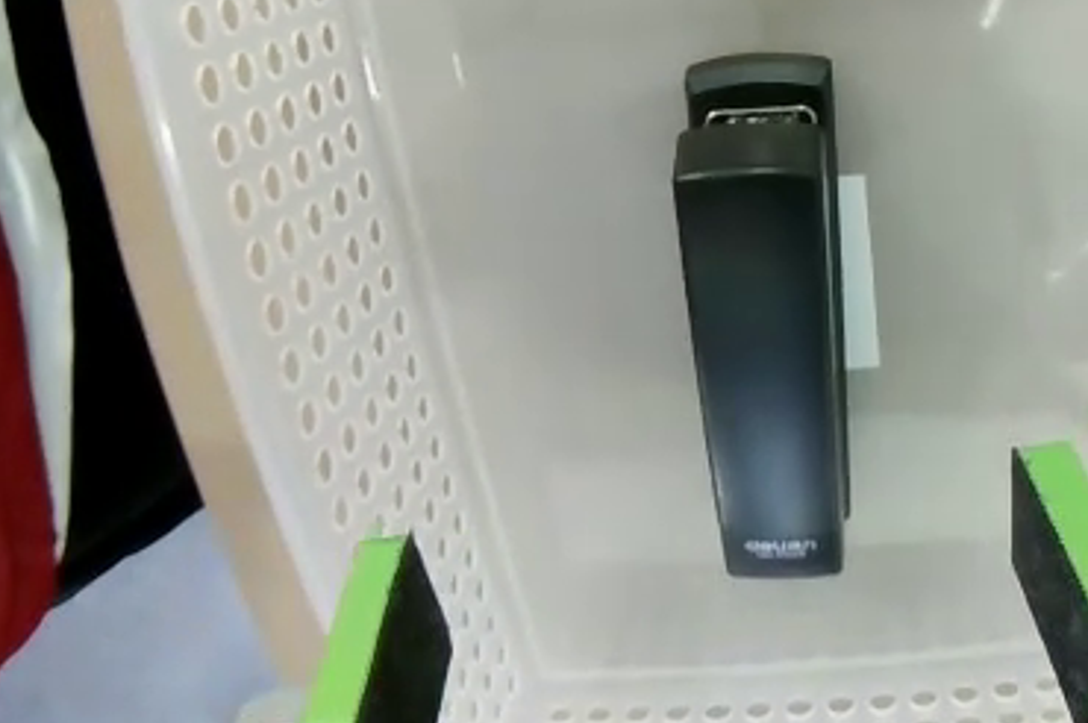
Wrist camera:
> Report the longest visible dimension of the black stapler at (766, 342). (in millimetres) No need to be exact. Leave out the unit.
118
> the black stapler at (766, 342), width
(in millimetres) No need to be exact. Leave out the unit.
29
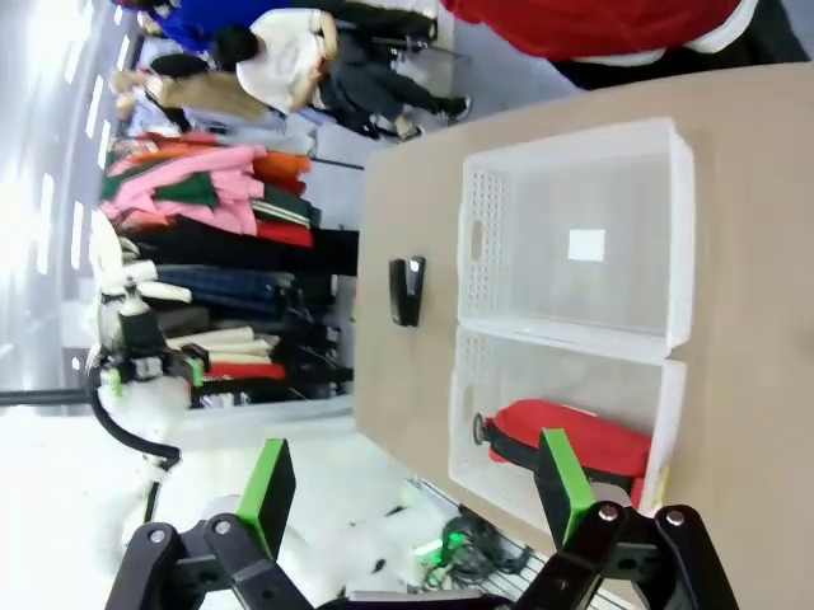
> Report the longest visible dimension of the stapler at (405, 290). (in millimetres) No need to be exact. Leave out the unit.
120
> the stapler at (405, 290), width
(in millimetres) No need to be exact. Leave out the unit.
54
